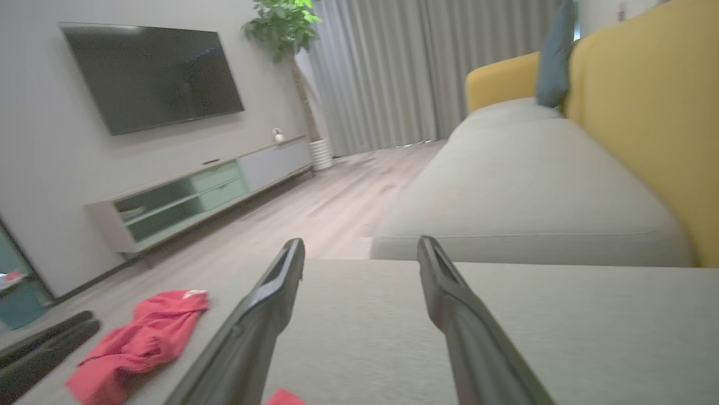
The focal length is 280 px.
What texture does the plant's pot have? The white pot has horizontal ridges around it.
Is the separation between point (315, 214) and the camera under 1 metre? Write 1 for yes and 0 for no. 0
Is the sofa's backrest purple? No, the sofa's backrest is yellow.
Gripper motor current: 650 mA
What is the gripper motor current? The gripper motor current is 650 mA.
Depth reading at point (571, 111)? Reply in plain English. Point (571, 111) sits 1.40 metres from the camera.
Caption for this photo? Gripper in a living room
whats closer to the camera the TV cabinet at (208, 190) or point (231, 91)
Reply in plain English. Comparing how far the TV cabinet at (208, 190) and point (231, 91) are from the camera, the nearer is the TV cabinet at (208, 190).
